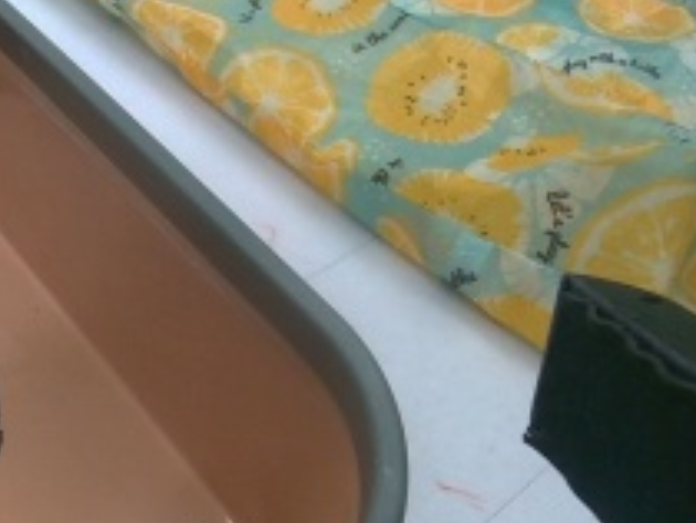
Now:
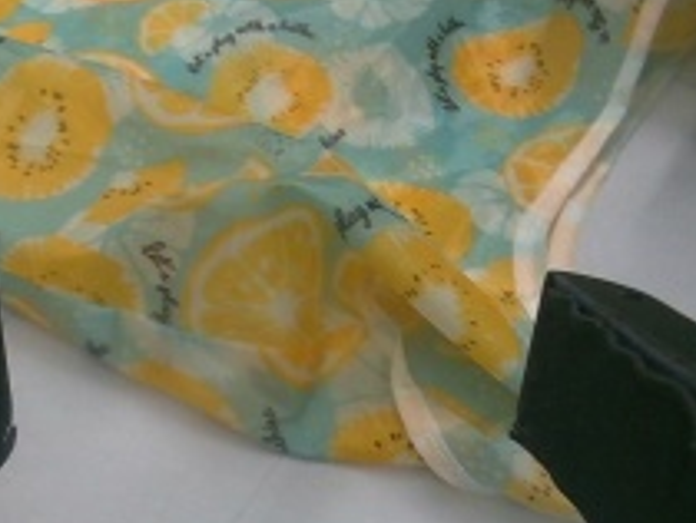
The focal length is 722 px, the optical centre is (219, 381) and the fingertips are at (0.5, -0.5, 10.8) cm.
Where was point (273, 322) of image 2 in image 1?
[654, 279]
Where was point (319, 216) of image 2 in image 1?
out of view
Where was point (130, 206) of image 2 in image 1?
[531, 161]
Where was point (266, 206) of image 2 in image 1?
out of view
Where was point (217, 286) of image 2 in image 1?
[616, 234]
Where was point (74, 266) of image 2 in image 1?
[474, 199]
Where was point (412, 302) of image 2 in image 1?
out of view
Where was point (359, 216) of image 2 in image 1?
out of view
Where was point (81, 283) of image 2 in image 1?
[475, 214]
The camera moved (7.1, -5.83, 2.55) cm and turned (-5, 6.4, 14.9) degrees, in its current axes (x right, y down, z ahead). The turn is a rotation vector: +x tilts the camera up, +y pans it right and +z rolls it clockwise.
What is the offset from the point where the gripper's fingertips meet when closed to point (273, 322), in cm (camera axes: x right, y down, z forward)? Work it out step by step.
Same point in image 1: (654, 279)
Lens distortion: small
Without the rotation = (654, 279) rotated by (5, -6.4, -14.9) degrees = (513, 127)
Disparity in x = 513 - 273 = 240 px
Pixels from centre = 513 - 219 = 294 px
Depth = (focal length * move right - pixels from centre * move ahead) / disparity = (722 * 7.1 - 294 * 2.55) / 240 = (5126.2 - 749.7) / 240 = 4376.5 / 240 = 18.2 cm
Right of the camera = (x - centre x) * depth / focal length = (273 - 219) * 18.2 / 722 = 1.4 cm
Down from the camera = (y - centre y) * depth / focal length = (322 - 381) * 18.2 / 722 = -1.5 cm
From the fingertips = (right, down, depth) - fingertips = (1.4, -1.5, 18.2) - (0.5, -0.5, 10.8) = (0.9, -1.0, 7.4) cm
Is that point where the fingertips would close? no
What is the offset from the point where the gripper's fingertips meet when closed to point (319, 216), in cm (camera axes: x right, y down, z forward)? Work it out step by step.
Same point in image 1: out of view, so can't triangulate
Depth by eye ≈ 17.3 cm
Right of the camera = (x - centre x) * depth / focal length = (319 - 219) * 17.3 / 722 = 2.4 cm
Down from the camera = (y - centre y) * depth / focal length = (216 - 381) * 17.3 / 722 = -4.0 cm
From the fingertips = (right, down, depth) - fingertips = (2.4, -4.0, 17.3) - (0.5, -0.5, 10.8) = (1.9, -3.5, 6.5) cm
Is that point where the fingertips would close? no
